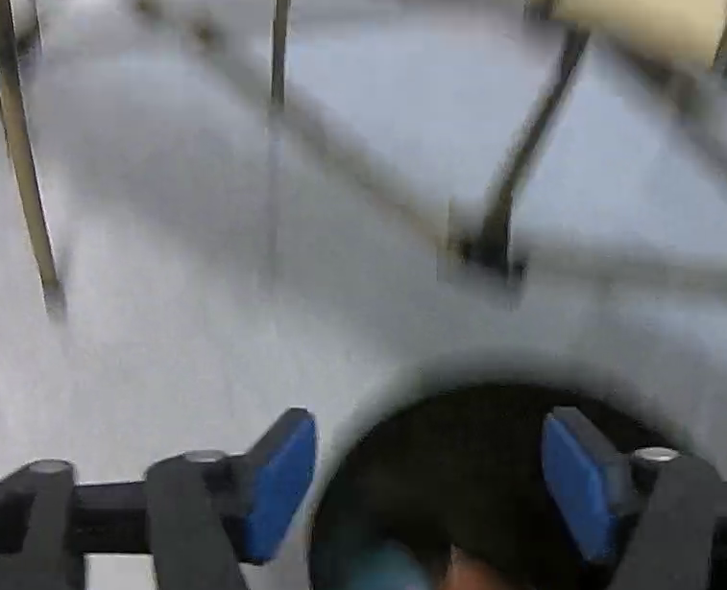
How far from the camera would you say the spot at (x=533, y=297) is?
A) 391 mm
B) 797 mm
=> B
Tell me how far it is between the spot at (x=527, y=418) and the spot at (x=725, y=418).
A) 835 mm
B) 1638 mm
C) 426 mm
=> C
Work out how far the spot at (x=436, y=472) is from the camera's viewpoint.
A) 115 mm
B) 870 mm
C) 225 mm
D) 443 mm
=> D
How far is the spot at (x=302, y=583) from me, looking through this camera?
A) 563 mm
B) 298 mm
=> A
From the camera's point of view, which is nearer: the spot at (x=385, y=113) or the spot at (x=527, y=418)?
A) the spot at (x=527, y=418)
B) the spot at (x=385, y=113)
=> A
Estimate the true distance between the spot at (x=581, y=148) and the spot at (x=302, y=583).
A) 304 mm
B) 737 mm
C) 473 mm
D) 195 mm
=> B
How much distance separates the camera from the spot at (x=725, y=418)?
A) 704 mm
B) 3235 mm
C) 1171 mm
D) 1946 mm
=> A
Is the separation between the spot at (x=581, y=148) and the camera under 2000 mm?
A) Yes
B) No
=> A
